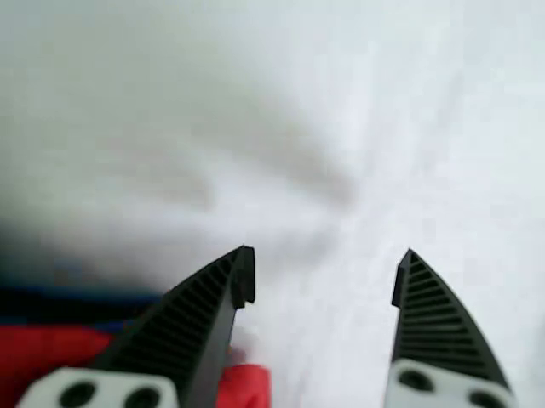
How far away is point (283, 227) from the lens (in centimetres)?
13.7

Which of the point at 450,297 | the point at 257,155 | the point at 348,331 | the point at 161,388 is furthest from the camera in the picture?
the point at 348,331

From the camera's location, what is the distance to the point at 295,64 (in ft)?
0.36

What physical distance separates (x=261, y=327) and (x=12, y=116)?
116mm

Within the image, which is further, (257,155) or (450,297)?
(257,155)

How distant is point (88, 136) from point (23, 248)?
5.3cm

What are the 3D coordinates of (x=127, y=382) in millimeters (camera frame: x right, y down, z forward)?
(-27, 33, 72)

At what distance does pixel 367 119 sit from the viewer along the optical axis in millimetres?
119

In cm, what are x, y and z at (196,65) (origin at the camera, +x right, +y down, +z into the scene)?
(-2.2, -4.0, 11.0)

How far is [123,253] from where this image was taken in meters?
0.14

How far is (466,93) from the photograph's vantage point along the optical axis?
0.12 m

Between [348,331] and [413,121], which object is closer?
[413,121]

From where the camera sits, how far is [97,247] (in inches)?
5.43

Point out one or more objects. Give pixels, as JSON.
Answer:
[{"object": "red shirt", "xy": [51, 366]}]

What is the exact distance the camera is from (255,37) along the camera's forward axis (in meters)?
0.11

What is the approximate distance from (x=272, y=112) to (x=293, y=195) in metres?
0.03

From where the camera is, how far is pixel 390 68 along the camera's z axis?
0.368ft

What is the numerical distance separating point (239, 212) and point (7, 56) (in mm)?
81
